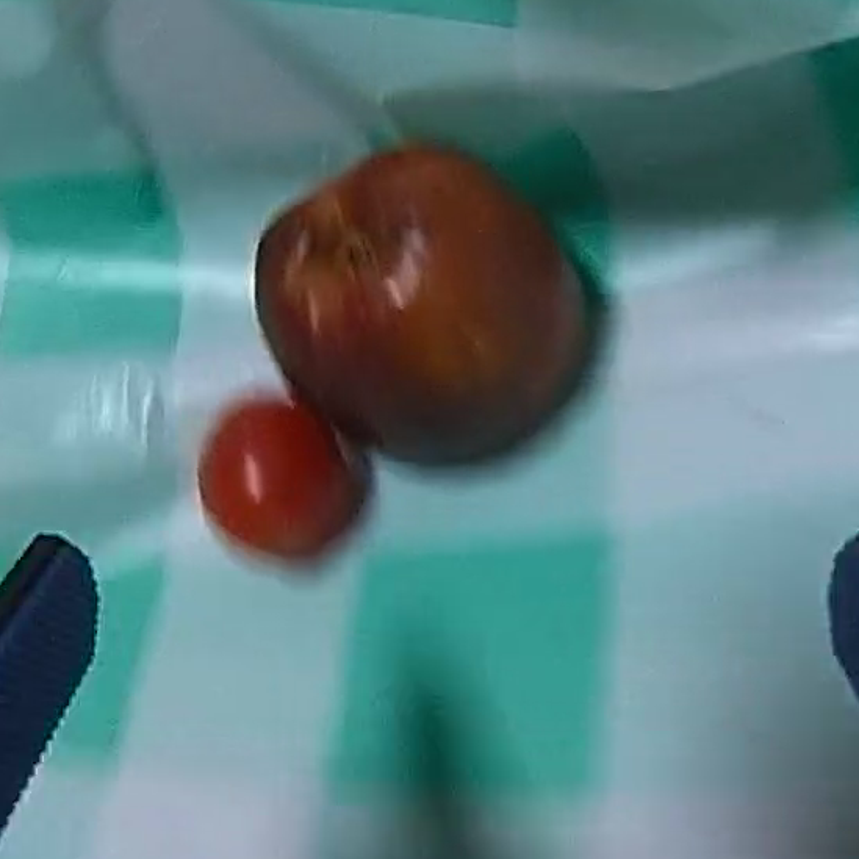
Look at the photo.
Input: If this image were displayed mirrored, would the tomato at (282, 485) show up on the right or left half?
Options: right | left
Output: right
Input: Of the right or left border of the picture, which does the tomato at (282, 485) sit nearer to?
Options: right | left
Output: left
